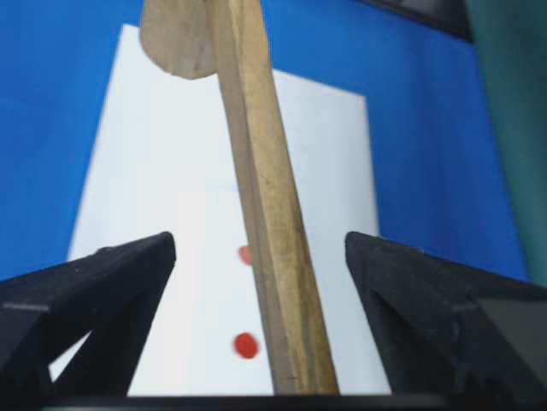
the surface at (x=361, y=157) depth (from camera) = 47.3 centimetres.
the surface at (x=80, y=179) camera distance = 37.2 centimetres.
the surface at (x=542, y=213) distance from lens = 51.3 centimetres.
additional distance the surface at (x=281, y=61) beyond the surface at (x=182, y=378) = 17.2 centimetres.
